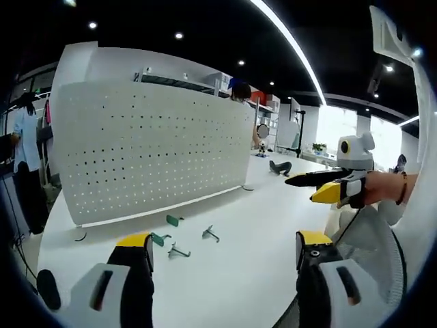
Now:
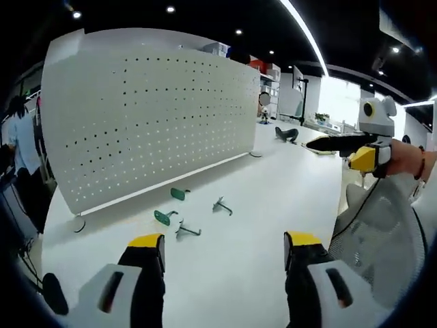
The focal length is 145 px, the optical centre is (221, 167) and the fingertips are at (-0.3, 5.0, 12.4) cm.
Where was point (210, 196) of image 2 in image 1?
[201, 224]
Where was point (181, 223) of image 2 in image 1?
[173, 245]
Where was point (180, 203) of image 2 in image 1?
[174, 229]
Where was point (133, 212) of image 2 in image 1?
[132, 231]
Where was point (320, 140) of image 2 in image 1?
[298, 177]
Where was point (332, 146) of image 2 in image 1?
[309, 182]
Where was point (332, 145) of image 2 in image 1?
[310, 181]
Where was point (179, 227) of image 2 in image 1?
[171, 249]
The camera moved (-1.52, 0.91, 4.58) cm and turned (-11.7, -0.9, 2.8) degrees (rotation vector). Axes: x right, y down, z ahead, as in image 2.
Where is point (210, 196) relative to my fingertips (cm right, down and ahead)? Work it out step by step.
Same point in image 1: (201, 224)
Lens distortion: small
Without the rotation = (201, 224) rotated by (11.7, 0.9, -2.8) degrees = (206, 193)
Shift in x = 206 − 210 = -4 px, too small to triangulate
Depth by eye ≈ 36.0 cm
Right of the camera ≈ -2.8 cm
Down from the camera ≈ 7.4 cm
From the fingertips = (right, down, depth) − fingertips = (-2.8, 7.4, 36.0) − (-0.3, 5.0, 12.4) = (-2.5, 2.4, 23.6) cm
Would the fingertips close on that exact spot? no
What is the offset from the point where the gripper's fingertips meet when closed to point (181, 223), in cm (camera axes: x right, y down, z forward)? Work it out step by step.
Same point in image 1: (173, 245)
Lens distortion: too large to triangulate
Depth by eye ≈ 25.5 cm
Right of the camera ≈ -7.8 cm
Down from the camera ≈ 10.8 cm
From the fingertips = (right, down, depth) − fingertips = (-7.8, 10.8, 25.5) − (-0.3, 5.0, 12.4) = (-7.5, 5.8, 13.1) cm
Would the fingertips close on that exact spot? no
